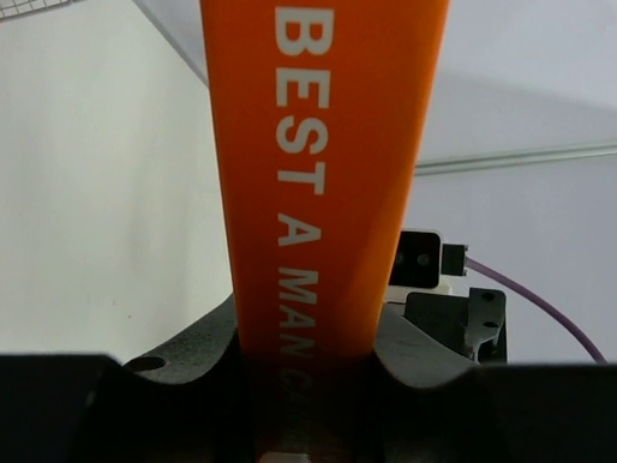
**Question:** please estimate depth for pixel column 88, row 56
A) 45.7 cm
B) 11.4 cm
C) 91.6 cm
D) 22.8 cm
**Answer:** A

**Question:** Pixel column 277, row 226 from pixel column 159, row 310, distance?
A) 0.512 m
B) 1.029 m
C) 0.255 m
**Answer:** A

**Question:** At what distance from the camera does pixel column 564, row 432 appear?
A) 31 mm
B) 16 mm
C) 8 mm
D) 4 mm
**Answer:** A

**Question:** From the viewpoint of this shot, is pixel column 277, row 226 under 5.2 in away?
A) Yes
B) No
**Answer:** A

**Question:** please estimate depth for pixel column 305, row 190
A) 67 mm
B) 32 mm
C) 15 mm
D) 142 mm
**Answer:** A

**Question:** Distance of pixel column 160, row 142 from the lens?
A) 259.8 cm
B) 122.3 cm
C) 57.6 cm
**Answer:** C

